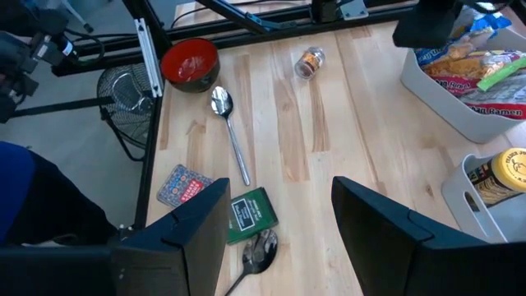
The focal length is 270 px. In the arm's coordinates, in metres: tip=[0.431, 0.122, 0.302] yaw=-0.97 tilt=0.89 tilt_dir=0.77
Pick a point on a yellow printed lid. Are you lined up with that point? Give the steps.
Yellow printed lid: at (508, 164)
Spot straight below the gripper: (315, 266)
Error right in the image ≈ 0.221 m
Error up in the image ≈ 0.089 m
Image right, in the arm's axes = (cos(yaw), sin(yaw)) = (cos(-0.97), sin(-0.97)) = (0.565, -0.825)
Image up, in the arm's axes = (-sin(yaw), cos(yaw)) = (0.825, 0.565)
Move = error right × image right + error up × image up = 0.221 × (0.565, -0.825) + 0.089 × (0.825, 0.565) = (0.198, -0.132) m
Goal = tip + move = (0.431, 0.122) + (0.198, -0.132) = (0.629, -0.010) m
Distance to move = √(0.198² + (-0.132)²) = 0.238 m
Lined up (within 0.02 m)? 0.238 ≥ 0.02, so no
